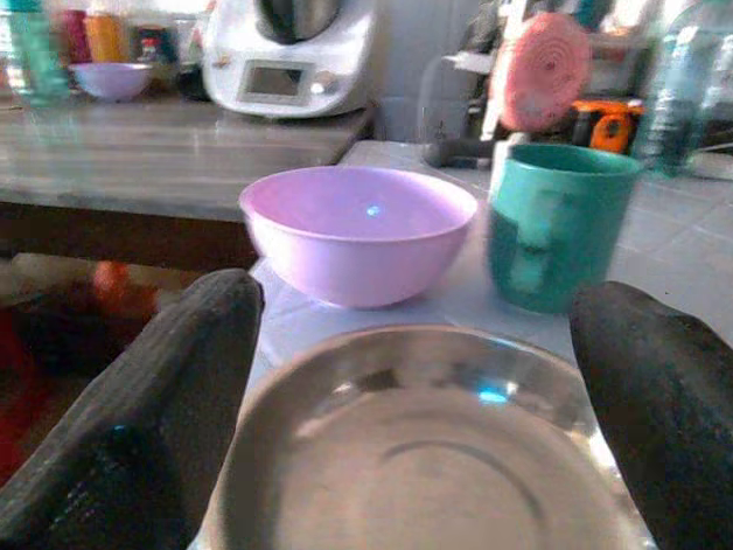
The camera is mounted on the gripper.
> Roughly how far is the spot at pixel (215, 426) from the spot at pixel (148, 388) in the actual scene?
They're about 0.017m apart.
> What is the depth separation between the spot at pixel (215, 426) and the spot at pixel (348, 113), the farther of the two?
That's about 0.810m.
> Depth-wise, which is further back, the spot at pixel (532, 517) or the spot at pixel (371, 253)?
The spot at pixel (371, 253) is the farther one.
